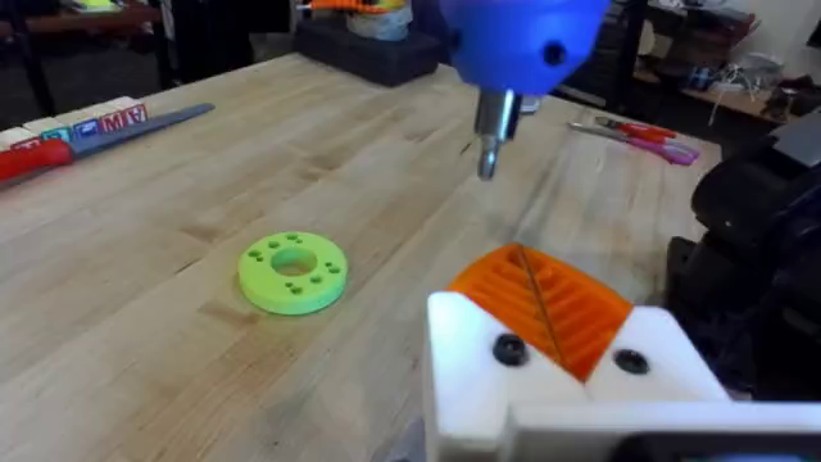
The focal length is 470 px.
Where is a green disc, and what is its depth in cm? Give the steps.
Pixel: (291, 263)
Endpoints: (239, 273), (347, 273)
Size in pixels = 347 - 239 = 108 px
True size ~ 8.5 cm
Distance from the camera = focal length * true size / size in pixels = 470 * 8.5 / 108 = 37.0 cm
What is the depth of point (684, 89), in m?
1.748
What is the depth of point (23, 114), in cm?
236.1
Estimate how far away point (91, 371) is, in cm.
30.7
